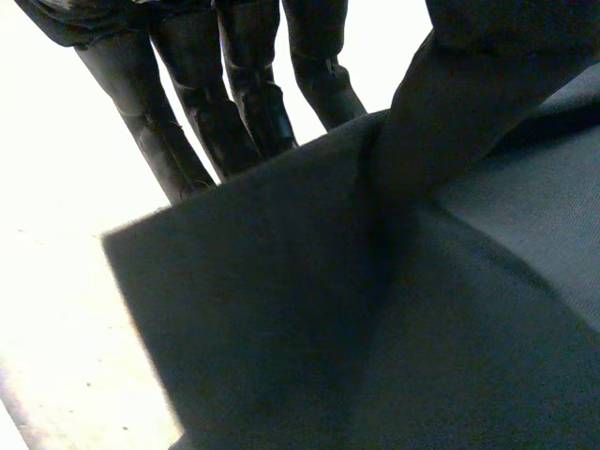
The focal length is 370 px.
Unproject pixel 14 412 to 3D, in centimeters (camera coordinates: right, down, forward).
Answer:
(-44.1, 28.5, 56.3)

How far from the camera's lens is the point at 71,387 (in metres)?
0.583

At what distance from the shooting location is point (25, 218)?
0.620 m

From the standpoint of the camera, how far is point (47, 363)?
1.917ft

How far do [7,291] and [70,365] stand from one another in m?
0.161

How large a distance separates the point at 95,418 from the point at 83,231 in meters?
0.306

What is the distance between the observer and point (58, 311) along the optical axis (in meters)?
0.604

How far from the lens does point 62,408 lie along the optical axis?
0.574 m

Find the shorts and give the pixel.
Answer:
(328, 310)

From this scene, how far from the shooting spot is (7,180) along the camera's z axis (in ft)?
2.041

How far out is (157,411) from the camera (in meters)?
0.595

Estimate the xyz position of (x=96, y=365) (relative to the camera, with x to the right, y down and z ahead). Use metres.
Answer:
(-0.334, 0.224, 0.595)

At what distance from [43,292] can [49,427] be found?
0.688 ft

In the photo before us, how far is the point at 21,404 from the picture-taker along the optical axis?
567 millimetres

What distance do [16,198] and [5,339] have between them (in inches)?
9.18
